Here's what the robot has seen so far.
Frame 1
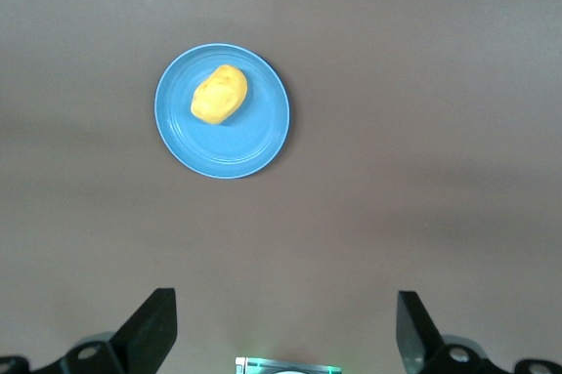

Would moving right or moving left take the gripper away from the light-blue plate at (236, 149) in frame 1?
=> right
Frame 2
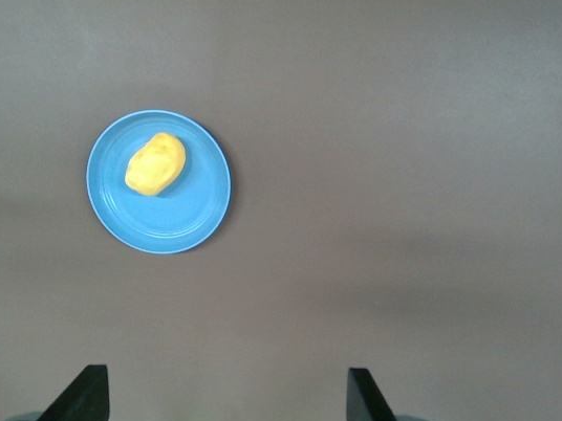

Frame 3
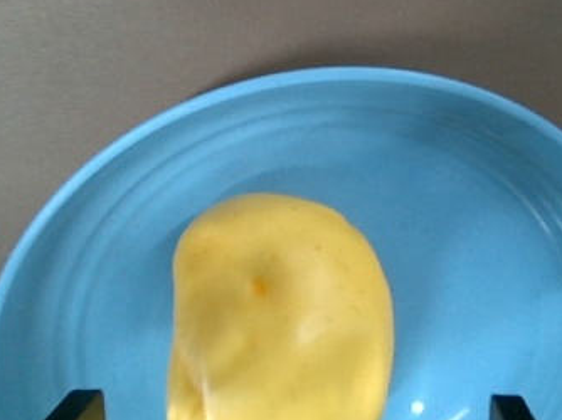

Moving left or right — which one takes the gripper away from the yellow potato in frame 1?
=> right
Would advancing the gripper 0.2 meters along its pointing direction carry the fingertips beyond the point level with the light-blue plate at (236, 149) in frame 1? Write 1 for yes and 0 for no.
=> 0
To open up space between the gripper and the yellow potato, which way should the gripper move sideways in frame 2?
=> right
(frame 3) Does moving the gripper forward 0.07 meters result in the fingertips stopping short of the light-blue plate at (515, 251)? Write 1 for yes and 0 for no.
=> 0
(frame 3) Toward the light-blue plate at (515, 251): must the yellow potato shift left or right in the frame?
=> right
